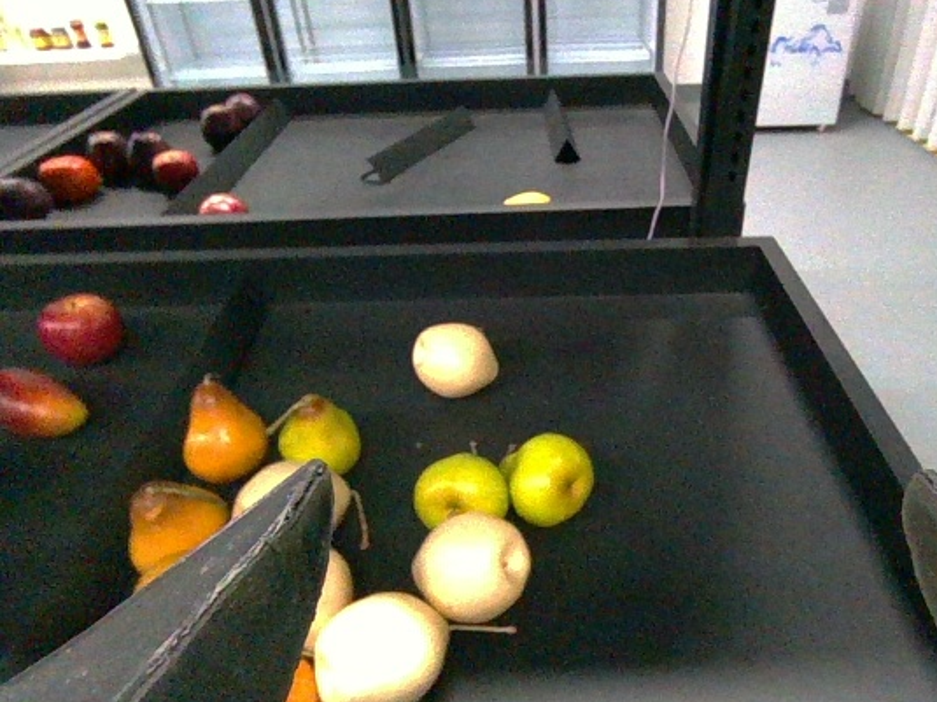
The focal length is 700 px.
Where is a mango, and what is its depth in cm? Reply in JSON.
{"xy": [35, 401], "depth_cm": 65.4}
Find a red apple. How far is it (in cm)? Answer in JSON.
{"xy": [79, 328], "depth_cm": 74.6}
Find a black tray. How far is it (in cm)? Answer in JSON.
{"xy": [824, 431], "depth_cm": 69.3}
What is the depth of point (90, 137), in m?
1.335
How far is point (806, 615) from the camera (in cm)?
52.4
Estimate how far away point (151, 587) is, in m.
0.071
